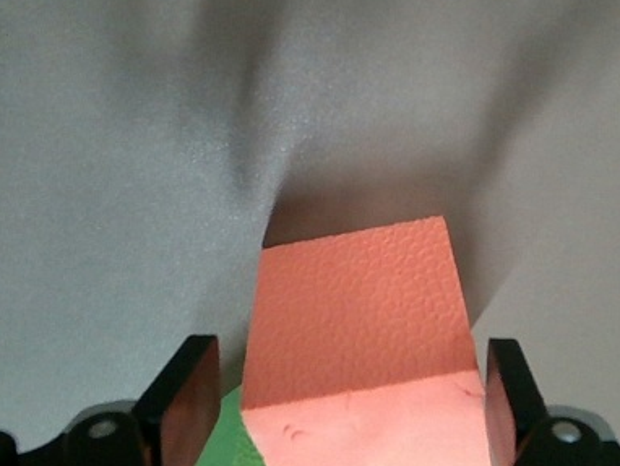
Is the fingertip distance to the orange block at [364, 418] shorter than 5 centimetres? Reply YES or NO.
YES.

